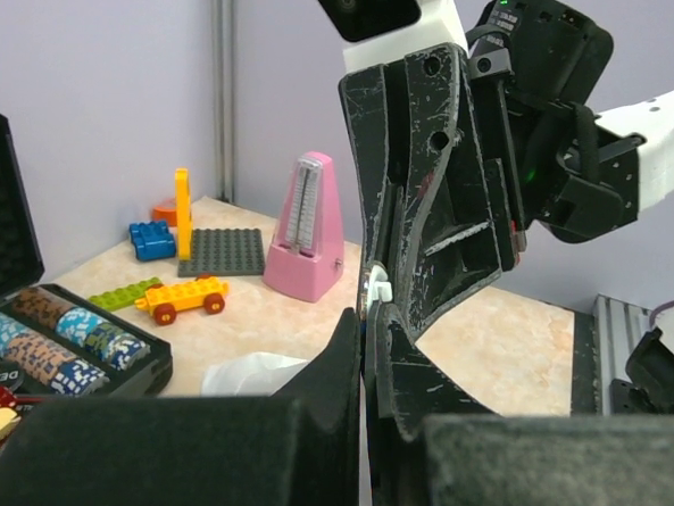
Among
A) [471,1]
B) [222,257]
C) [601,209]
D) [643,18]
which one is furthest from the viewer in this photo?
[222,257]

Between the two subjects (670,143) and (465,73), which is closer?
(465,73)

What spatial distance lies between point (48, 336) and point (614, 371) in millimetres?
700

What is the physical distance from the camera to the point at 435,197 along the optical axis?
0.595ft

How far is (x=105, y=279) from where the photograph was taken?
2.381 feet

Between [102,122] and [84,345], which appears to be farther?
[102,122]

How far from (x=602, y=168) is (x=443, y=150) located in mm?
159

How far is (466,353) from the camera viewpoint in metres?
0.66

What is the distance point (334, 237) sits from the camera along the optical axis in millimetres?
736

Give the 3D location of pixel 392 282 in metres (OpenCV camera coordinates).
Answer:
(0.019, 0.010, 0.165)

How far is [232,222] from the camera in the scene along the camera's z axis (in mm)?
906

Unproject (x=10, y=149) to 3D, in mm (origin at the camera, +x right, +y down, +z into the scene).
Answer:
(-342, -109, 538)

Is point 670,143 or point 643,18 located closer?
point 670,143

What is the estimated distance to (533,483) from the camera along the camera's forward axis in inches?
1.16

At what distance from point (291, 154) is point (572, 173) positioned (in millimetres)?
704

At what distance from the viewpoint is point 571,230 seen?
0.29 m

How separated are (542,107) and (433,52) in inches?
4.19

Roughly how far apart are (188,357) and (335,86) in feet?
1.66

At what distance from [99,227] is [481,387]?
60.3cm

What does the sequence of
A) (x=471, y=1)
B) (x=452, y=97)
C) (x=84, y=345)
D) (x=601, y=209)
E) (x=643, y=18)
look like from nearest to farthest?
(x=452, y=97), (x=601, y=209), (x=84, y=345), (x=643, y=18), (x=471, y=1)

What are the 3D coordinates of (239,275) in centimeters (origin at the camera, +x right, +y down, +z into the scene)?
(-14.8, 3.5, 76.4)

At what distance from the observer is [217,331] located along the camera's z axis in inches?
25.79

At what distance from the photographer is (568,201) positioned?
28.8 centimetres
